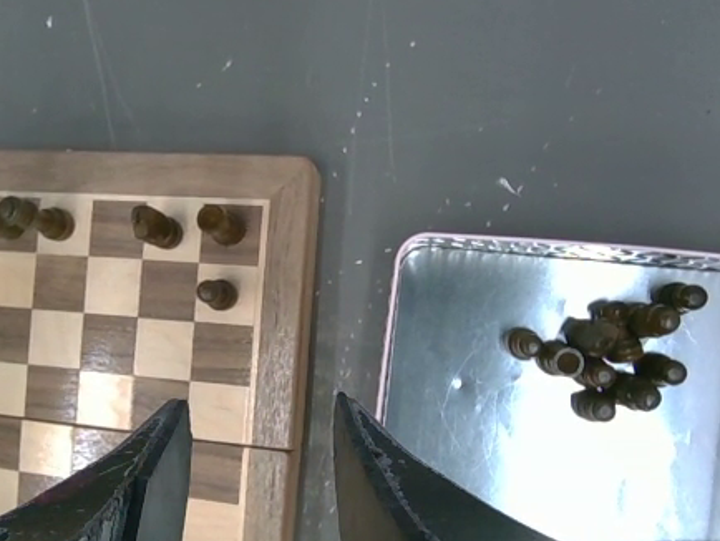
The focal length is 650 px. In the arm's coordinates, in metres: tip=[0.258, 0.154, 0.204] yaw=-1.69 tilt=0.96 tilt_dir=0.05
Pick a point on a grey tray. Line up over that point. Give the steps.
Grey tray: at (712, 467)
Going straight down, the gripper lands at: (351, 387)
Offset right in the image ≈ 0.166 m
Offset up in the image ≈ -0.035 m
Image right, in the arm's axes = (cos(yaw), sin(yaw)) = (cos(-1.69), sin(-1.69)) = (-0.119, -0.993)
Image up, in the arm's axes = (-sin(yaw), cos(yaw)) = (0.993, -0.119)
Move = offset right * image right + offset up * image up = 0.166 * (-0.119, -0.993) + (-0.035) * (0.993, -0.119) = (-0.055, -0.161) m
New position = tip + move = (0.258, 0.154) + (-0.055, -0.161) = (0.203, -0.007) m
Distance to move = sqrt((-0.055)^2 + (-0.161)^2) = 0.170 m
Lined up to begin with (within 0.02 m)? 0.170 >= 0.02, so no
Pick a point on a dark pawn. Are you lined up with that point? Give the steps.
Dark pawn: at (151, 226)
Going straight down, the gripper lands at: (351, 387)
Offset right in the image ≈ -0.085 m
Offset up in the image ≈ 0.073 m
Image right, in the arm's axes = (cos(yaw), sin(yaw)) = (cos(-1.69), sin(-1.69)) = (-0.119, -0.993)
Image up, in the arm's axes = (-sin(yaw), cos(yaw)) = (0.993, -0.119)
Move = offset right * image right + offset up * image up = -0.085 * (-0.119, -0.993) + 0.073 * (0.993, -0.119) = (0.083, 0.076) m
New position = tip + move = (0.258, 0.154) + (0.083, 0.076) = (0.341, 0.230) m
Distance to move = sqrt(0.083^2 + 0.076^2) = 0.113 m
Lined up (within 0.02 m)? 0.113 >= 0.02, so no
